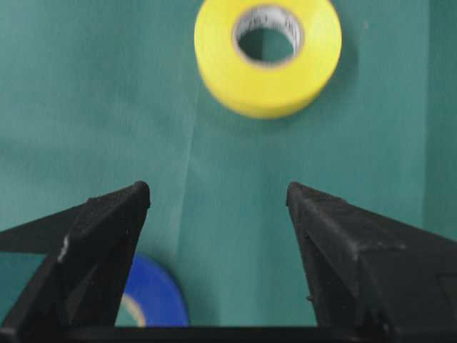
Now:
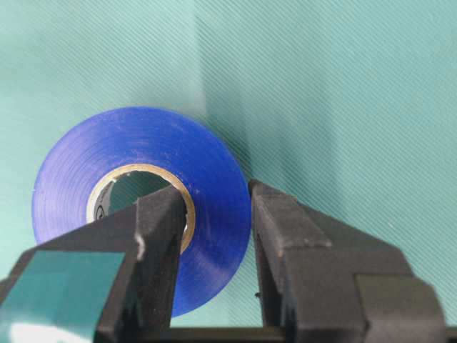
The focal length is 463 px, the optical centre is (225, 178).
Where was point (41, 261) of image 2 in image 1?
on the gripper
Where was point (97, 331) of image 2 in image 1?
on the gripper
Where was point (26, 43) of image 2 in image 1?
[51, 147]
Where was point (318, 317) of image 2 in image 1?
on the gripper
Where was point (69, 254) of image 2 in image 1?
on the gripper
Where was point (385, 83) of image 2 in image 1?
hidden
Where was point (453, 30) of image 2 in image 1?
hidden
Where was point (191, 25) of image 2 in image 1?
[181, 167]
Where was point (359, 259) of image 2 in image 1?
on the gripper
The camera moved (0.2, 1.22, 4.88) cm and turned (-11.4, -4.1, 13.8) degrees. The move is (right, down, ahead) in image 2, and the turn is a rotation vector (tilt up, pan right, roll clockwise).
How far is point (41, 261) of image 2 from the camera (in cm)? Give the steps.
Match in image 1: it moves with the camera, so can't triangulate
Depth ≈ 8.4 cm
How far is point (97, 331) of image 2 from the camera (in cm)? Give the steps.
Match in image 1: it moves with the camera, so can't triangulate
Depth ≈ 7.7 cm
